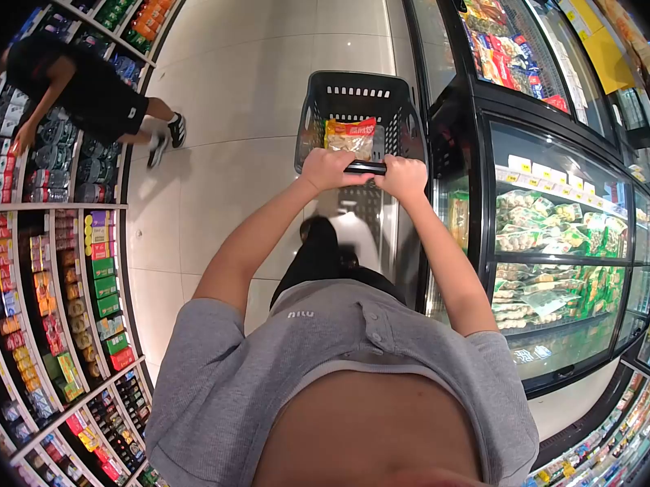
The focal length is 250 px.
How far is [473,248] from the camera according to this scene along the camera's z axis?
493 mm

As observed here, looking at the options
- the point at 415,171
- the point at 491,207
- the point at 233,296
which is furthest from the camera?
the point at 491,207

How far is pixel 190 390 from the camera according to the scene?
144mm

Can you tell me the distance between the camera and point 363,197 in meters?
1.248

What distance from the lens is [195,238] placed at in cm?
127.9

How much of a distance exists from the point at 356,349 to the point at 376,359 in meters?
0.027

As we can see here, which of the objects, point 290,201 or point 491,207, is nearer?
point 290,201

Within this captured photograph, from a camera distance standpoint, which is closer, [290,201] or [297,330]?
[297,330]

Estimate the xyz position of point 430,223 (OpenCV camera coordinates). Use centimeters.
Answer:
(18.3, -3.6, 40.5)

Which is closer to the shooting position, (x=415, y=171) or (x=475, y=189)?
(x=415, y=171)

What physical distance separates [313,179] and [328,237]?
0.552 meters

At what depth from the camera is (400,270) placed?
122.9cm

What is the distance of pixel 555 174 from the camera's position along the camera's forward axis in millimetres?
480

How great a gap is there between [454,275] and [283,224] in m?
0.285

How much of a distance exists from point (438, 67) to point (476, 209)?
2.116 ft

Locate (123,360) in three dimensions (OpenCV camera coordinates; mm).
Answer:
(-1357, 761, 1112)

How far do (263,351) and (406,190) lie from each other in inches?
13.94

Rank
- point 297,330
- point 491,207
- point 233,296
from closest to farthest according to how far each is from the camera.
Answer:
point 297,330, point 233,296, point 491,207

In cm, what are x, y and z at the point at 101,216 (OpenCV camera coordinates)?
(-142.5, -19.2, 109.8)

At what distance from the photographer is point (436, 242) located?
1.262 feet

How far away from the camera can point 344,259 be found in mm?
1223

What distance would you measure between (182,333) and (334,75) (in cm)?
93.9

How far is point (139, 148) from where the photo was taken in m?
1.173
